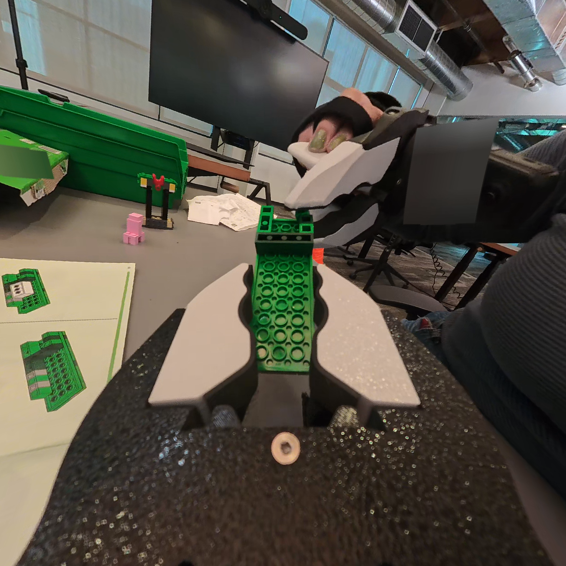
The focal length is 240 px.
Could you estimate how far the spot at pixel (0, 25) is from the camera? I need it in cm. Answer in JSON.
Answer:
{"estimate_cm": 241.9}
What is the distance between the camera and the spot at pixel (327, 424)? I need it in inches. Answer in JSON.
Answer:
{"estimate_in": 7.0}
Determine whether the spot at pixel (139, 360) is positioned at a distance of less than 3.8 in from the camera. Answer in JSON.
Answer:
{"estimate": true}
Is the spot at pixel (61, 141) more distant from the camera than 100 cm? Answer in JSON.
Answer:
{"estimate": false}
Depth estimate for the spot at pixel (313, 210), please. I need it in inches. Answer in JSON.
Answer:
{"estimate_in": 7.5}
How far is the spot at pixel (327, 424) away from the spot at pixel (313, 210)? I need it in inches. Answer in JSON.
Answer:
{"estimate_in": 6.5}
